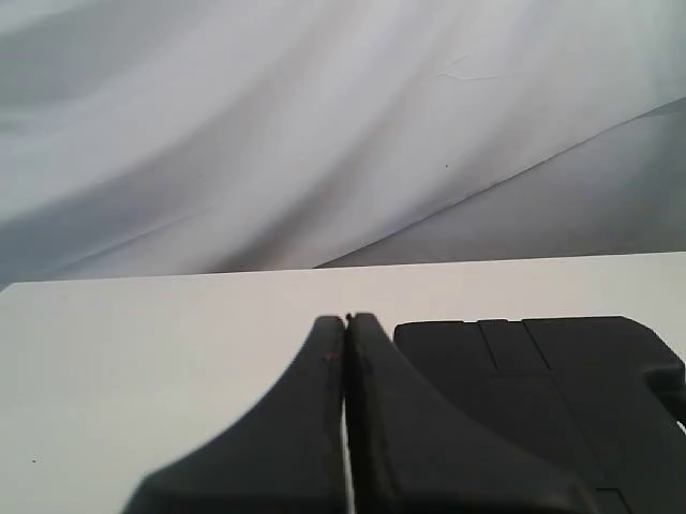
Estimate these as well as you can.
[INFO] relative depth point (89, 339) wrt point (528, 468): 51.9 centimetres
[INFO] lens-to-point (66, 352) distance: 55.6 centimetres
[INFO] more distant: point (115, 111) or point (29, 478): Point (115, 111)
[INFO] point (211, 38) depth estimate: 83.2 centimetres
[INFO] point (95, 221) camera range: 92.5 centimetres
